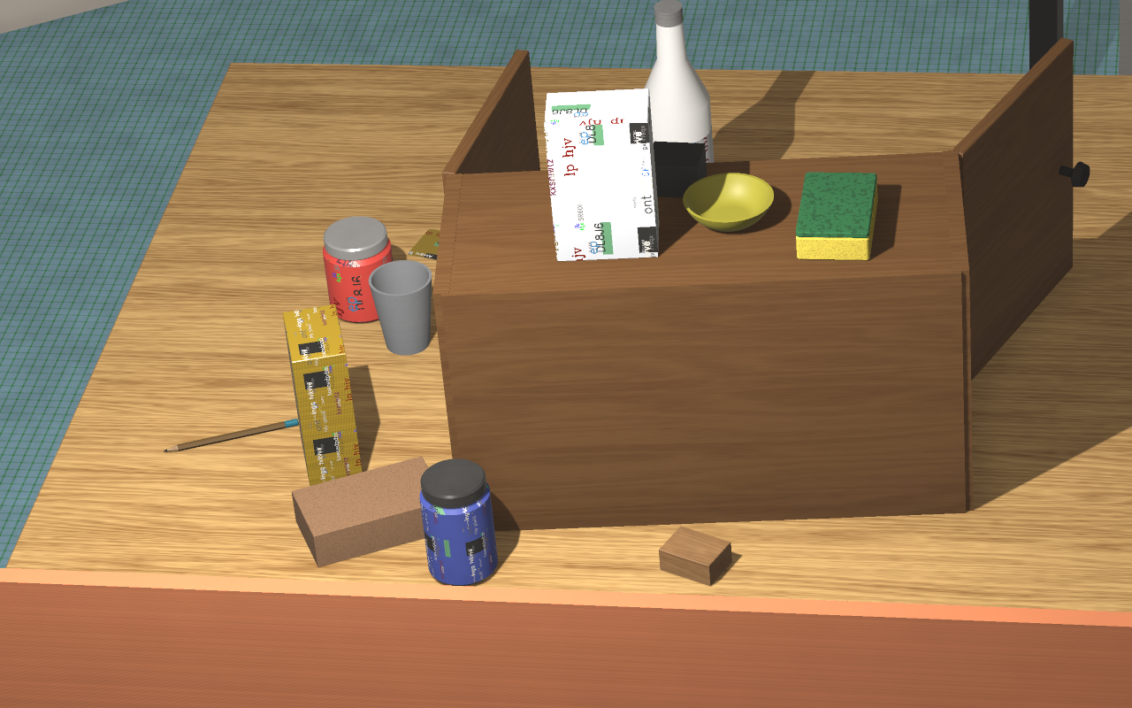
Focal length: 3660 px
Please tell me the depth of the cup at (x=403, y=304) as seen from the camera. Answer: Roughly 3.87 m from the viewpoint.
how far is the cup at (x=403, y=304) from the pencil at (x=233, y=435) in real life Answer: Roughly 0.23 m.
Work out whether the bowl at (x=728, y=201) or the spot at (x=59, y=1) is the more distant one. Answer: The spot at (x=59, y=1) is further away.
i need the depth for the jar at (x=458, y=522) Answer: I'd say 3.53 m.
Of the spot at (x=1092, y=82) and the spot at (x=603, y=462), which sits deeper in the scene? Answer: The more distant is the spot at (x=1092, y=82).
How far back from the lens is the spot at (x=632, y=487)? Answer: The spot at (x=632, y=487) sits about 3.61 m away.
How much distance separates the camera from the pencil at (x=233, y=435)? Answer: Looks like 3.81 m.
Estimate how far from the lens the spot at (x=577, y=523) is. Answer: The depth is 3.64 m.
